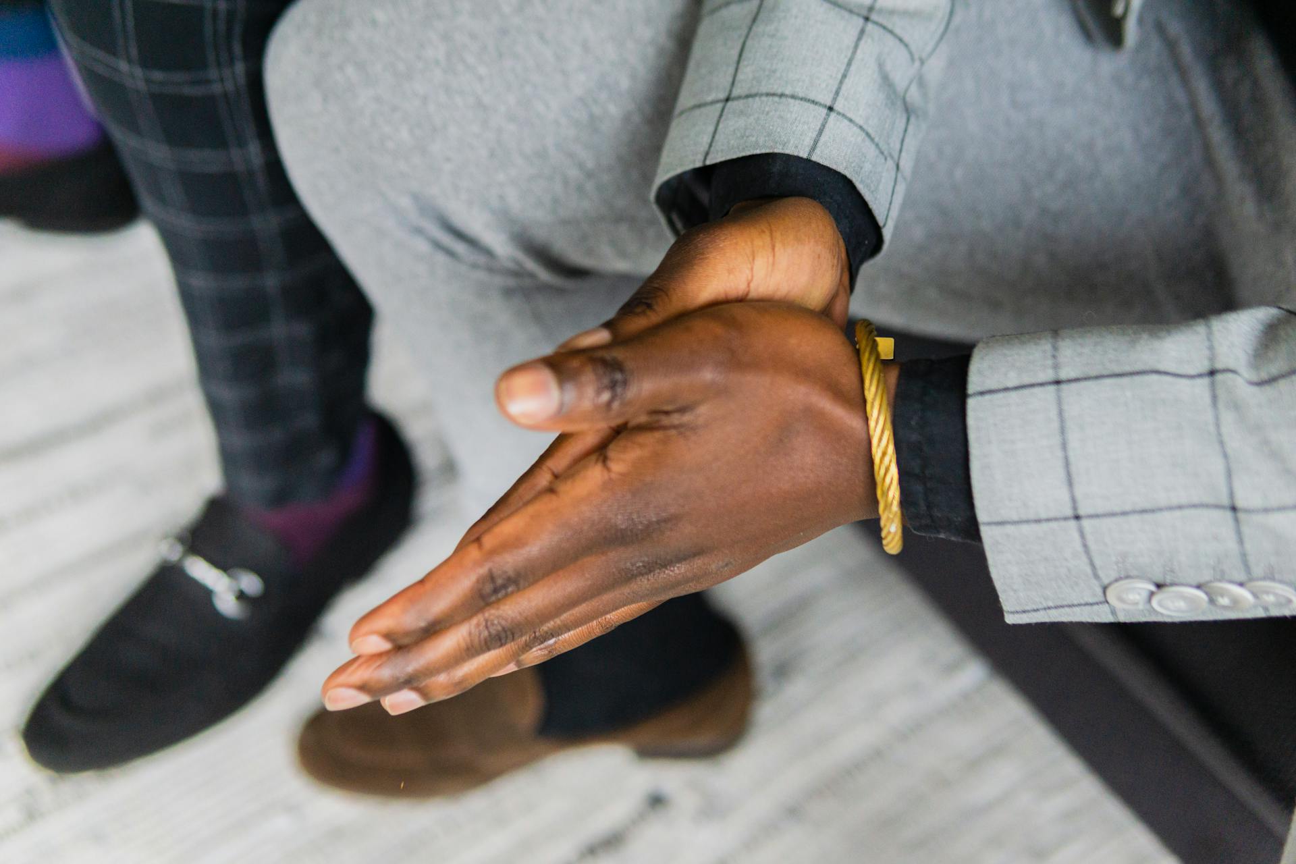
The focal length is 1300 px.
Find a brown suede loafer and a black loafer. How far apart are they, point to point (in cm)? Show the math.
Brown suede loafer: pixel (499, 736), depth ~ 69.0 cm
Black loafer: pixel (205, 628), depth ~ 72.6 cm
Difference across the image ~ 17.7 cm
Depth difference = 72.6 - 69.0 = 3.6 cm
Straight-line distance = sqrt(difference across the image**2 + depth difference**2) = sqrt(17.7**2 + 3.6**2) = 18.1 cm
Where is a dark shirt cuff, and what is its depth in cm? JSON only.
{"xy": [791, 184], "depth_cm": 48.0}
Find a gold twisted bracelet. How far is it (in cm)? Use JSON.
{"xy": [881, 433], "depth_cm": 43.2}
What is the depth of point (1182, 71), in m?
0.544
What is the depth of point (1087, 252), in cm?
56.4
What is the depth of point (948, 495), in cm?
44.4
